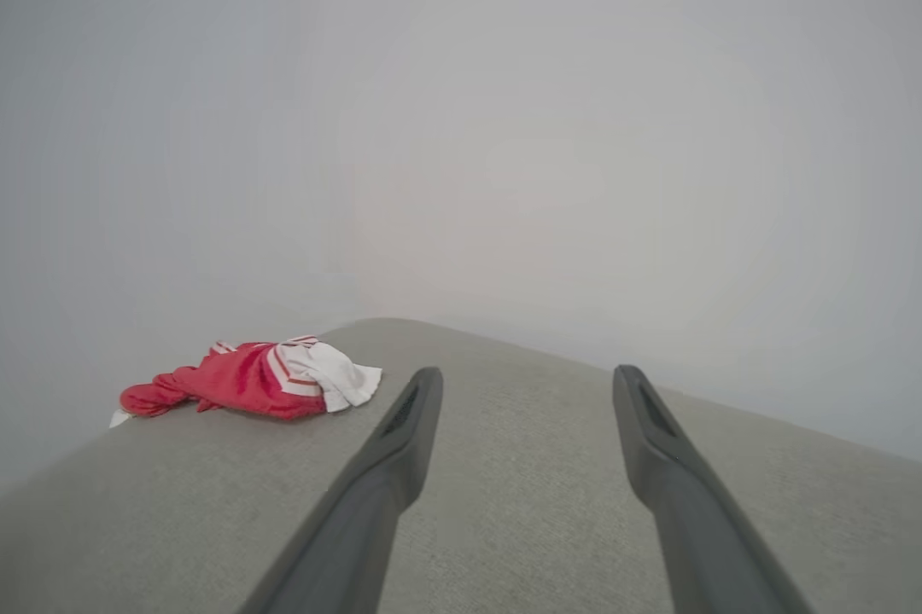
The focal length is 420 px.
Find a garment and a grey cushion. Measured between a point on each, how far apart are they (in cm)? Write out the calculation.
Garment: at (289, 380), depth ~ 39.4 cm
Grey cushion: at (145, 530), depth ~ 30.5 cm
Offset across the image ~ 12.0 cm
Depth offset = 39.4 - 30.5 = 8.9 cm
Distance = sqrt(offset across the image**2 + depth offset**2) = sqrt(12.0**2 + 8.9**2) = 14.9 cm
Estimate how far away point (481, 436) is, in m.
0.37
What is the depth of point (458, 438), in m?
0.36
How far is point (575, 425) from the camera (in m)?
0.37
